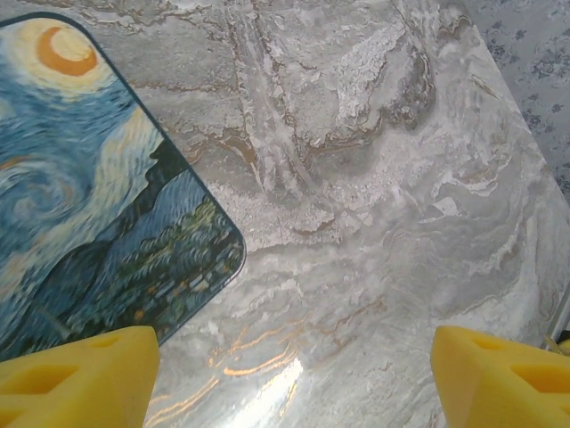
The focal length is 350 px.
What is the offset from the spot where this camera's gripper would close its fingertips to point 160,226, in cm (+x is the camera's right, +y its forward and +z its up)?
(-5.3, 4.7, 3.0)

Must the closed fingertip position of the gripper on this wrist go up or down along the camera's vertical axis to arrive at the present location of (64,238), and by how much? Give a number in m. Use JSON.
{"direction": "up", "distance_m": 0.027}

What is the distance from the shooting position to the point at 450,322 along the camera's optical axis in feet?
1.062

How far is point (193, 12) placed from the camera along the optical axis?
0.249 meters

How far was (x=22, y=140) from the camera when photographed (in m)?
0.121

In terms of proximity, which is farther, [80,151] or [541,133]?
[541,133]

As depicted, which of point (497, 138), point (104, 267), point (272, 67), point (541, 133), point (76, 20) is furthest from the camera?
point (541, 133)

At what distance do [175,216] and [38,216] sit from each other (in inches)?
1.84

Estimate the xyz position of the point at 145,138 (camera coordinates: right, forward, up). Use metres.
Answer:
(-0.059, 0.143, 0.031)

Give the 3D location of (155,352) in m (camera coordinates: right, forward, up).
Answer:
(-0.036, 0.093, -0.037)

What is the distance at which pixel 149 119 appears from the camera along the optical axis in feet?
0.476

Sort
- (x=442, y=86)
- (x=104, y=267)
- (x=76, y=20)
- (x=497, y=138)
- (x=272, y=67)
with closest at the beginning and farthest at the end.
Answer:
(x=104, y=267) → (x=76, y=20) → (x=272, y=67) → (x=442, y=86) → (x=497, y=138)

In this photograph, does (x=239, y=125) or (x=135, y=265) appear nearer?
(x=135, y=265)

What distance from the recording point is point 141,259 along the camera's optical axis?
13.4cm

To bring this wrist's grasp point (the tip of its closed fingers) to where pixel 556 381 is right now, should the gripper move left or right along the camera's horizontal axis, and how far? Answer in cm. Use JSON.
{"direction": "right", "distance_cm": 5.2}

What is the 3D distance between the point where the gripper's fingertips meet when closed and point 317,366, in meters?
0.172

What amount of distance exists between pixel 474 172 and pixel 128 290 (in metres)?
0.376

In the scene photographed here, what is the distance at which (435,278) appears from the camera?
32.4 cm

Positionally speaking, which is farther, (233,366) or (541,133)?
(541,133)

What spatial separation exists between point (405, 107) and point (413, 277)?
6.56 inches

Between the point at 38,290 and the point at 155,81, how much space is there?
15.7cm

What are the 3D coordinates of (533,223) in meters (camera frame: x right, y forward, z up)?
(0.304, 0.430, -0.011)

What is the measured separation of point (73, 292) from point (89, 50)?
94 millimetres

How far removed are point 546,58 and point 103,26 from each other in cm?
54.0

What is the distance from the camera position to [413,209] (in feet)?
1.070

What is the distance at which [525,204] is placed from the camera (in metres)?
0.428

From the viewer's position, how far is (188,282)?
141mm
